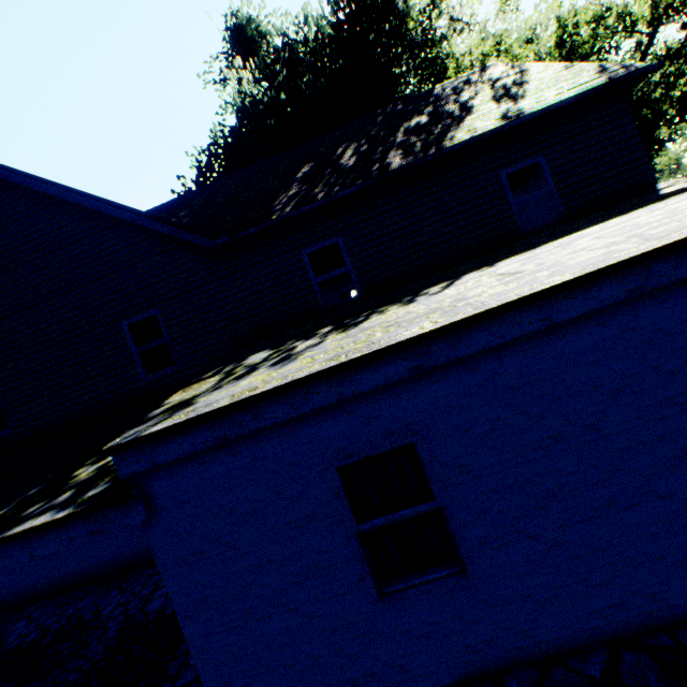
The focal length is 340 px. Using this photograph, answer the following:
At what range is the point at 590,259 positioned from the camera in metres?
3.50

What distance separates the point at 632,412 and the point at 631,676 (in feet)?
7.54

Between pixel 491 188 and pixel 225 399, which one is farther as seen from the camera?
pixel 491 188

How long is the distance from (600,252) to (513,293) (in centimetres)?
117

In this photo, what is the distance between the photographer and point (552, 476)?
3.33 meters

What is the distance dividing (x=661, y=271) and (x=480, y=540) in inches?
120

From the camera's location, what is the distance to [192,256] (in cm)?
866

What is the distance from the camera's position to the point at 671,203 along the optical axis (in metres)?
4.81

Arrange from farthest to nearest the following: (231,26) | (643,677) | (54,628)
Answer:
(231,26)
(54,628)
(643,677)

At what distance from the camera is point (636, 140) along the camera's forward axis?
25.5 feet

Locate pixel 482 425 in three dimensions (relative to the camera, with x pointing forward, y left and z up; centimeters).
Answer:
(336, -136, -80)

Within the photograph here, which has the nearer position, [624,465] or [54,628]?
[624,465]

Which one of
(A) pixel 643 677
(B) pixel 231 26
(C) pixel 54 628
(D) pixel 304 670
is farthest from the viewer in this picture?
(B) pixel 231 26

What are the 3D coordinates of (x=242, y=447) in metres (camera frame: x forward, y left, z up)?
(3.56, 1.05, -1.07)

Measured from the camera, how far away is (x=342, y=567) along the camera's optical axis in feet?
11.6

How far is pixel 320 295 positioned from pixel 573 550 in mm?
6679

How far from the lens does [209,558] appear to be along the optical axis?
363 centimetres

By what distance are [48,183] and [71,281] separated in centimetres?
237

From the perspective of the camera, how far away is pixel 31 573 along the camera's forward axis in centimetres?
934

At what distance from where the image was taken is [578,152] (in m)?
7.88

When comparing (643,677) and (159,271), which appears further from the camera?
(159,271)

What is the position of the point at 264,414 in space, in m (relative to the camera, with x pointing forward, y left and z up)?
(3.47, 0.80, -0.72)

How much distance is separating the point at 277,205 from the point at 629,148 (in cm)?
830
